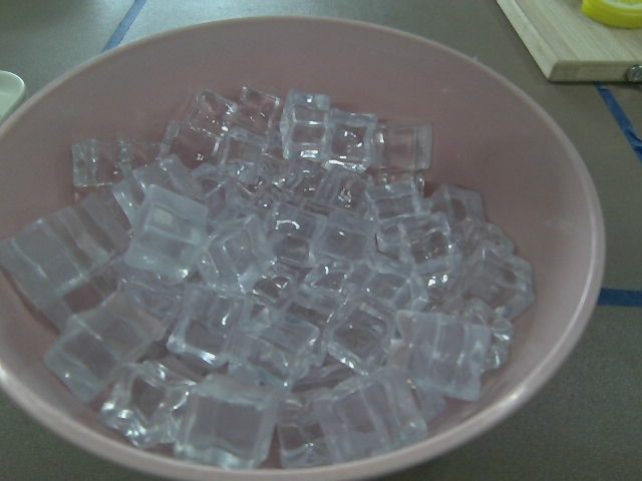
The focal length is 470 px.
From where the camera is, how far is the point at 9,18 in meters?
0.413

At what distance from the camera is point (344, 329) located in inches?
6.85

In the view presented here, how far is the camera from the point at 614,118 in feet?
1.125

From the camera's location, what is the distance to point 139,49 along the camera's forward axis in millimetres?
203

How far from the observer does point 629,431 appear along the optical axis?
199 millimetres

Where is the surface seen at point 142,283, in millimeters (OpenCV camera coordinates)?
(-63, 14, 165)

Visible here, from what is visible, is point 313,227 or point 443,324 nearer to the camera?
point 443,324

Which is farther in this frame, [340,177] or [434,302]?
[340,177]

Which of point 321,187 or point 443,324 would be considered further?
point 321,187

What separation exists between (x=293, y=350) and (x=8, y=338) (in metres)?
0.085

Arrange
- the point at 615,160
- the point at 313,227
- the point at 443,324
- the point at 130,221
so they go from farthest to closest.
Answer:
the point at 615,160 > the point at 313,227 > the point at 130,221 > the point at 443,324

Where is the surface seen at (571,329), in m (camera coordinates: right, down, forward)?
(0.067, 0.023, 0.124)

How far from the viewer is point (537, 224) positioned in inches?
7.14

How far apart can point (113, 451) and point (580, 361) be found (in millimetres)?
205

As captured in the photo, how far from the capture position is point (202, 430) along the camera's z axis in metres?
0.134

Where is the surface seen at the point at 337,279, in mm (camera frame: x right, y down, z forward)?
(7, 15, 189)

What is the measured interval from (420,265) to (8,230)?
0.150 meters

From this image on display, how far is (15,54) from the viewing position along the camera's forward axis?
1.230 feet

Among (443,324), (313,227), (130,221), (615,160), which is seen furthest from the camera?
(615,160)

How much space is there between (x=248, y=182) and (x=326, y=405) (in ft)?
0.351

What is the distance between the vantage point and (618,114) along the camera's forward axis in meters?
0.347

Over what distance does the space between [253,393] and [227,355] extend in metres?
0.023

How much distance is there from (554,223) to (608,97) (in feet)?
0.838
